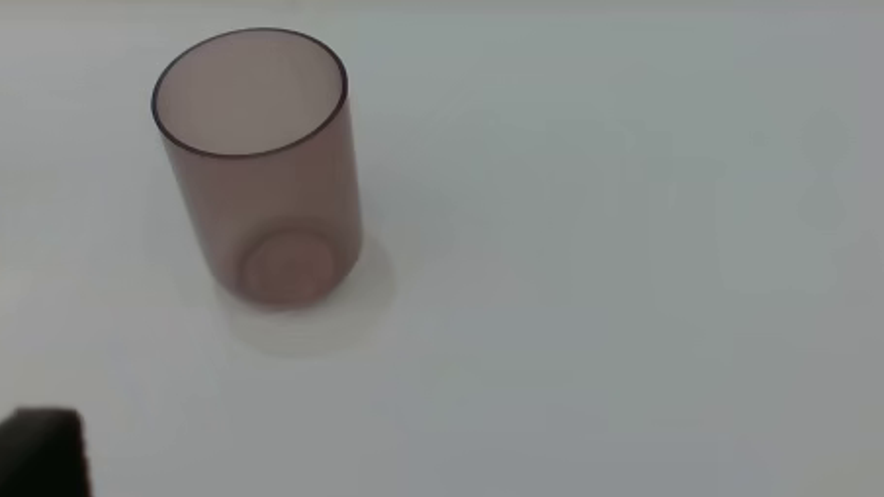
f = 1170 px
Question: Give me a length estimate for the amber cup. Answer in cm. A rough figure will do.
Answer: about 10cm

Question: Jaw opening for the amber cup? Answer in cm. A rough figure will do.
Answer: about 6cm

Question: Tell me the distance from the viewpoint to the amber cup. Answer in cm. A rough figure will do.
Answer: about 45cm

